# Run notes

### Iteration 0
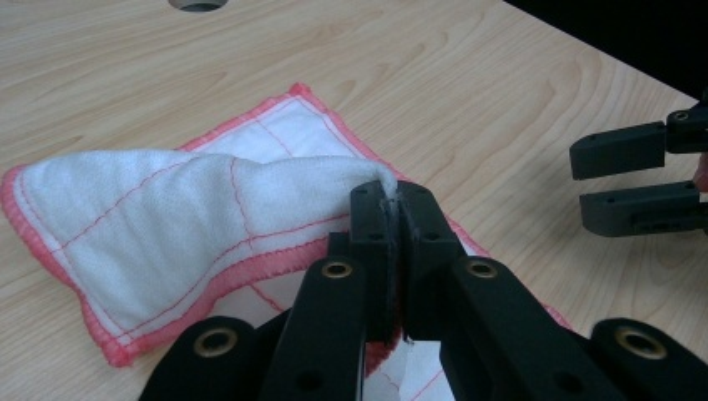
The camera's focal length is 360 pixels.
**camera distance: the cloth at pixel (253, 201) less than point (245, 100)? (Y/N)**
Y.

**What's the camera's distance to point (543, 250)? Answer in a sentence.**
It's about 20 centimeters away.


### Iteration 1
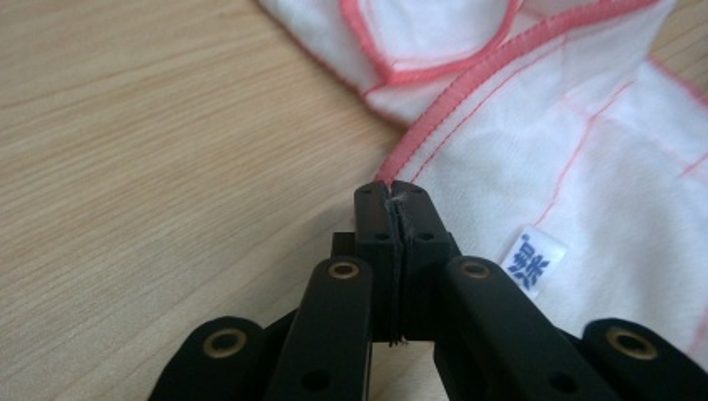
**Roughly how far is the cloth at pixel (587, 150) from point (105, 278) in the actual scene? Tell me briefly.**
Around 17 centimeters, point to point.


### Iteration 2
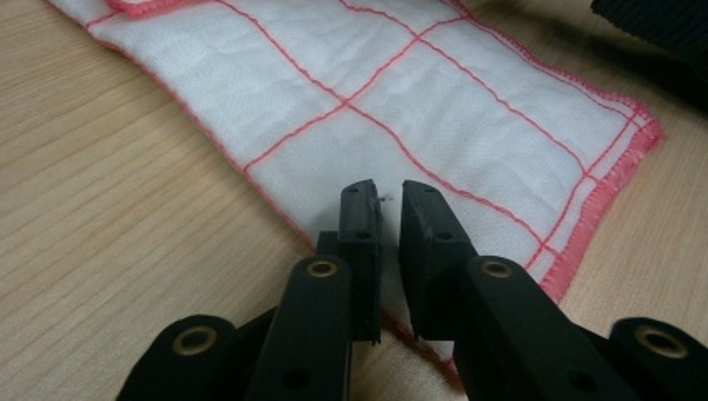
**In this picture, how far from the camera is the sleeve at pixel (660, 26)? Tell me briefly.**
Maybe 16 centimeters.

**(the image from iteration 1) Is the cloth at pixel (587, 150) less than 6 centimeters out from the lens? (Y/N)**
N.

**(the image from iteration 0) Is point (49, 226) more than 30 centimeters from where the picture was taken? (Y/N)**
N.

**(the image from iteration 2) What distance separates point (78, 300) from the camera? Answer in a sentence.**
It's about 10 centimeters away.

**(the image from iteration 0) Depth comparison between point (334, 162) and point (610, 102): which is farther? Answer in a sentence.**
I'd go with point (610, 102).

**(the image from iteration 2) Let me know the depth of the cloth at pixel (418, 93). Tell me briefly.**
Estimated at 15 centimeters.

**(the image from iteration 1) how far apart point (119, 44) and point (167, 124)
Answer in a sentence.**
It's about 5 centimeters.

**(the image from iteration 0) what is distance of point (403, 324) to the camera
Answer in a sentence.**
Point (403, 324) sits about 8 centimeters away.

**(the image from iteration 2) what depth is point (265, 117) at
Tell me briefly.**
13 centimeters, roughly.

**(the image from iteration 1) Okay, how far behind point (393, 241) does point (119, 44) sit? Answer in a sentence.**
Point (119, 44) is 7 centimeters farther back.

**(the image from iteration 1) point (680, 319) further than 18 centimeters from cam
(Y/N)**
N.

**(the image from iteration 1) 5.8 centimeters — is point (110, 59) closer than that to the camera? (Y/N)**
N.

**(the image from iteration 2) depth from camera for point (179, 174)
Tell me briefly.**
Maybe 12 centimeters.

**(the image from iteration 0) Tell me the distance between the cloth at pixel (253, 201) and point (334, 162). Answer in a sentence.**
I get 3 centimeters.

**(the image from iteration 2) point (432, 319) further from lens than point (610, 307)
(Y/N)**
N.

